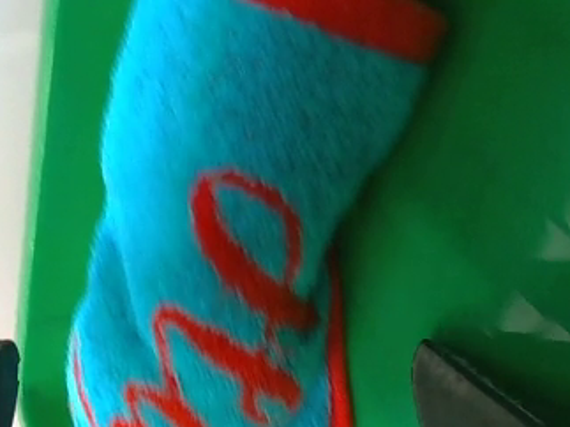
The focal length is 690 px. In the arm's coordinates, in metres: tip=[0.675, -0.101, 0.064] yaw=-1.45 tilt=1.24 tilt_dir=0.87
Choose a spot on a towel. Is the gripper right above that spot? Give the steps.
Towel: pixel (279, 48)
Where the gripper would land: (214, 358)
Error right in the picture ≈ 0.032 m
Error up in the picture ≈ 0.059 m
Picture right, in the arm's axes = (cos(yaw), sin(yaw)) = (cos(-1.45), sin(-1.45)) = (0.121, -0.993)
Picture up, in the arm's axes = (-sin(yaw), cos(yaw)) = (0.993, 0.121)
Move = error right × picture right + error up × picture up = 0.032 × (0.121, -0.993) + 0.059 × (0.993, 0.121) = (0.062, -0.025) m
New position = tip + move = (0.675, -0.101) + (0.062, -0.025) = (0.737, -0.126) m
Distance to move = √(0.062² + (-0.025)²) = 0.067 m
Lined up (within 0.02 m)? 0.067 ≥ 0.02, so no
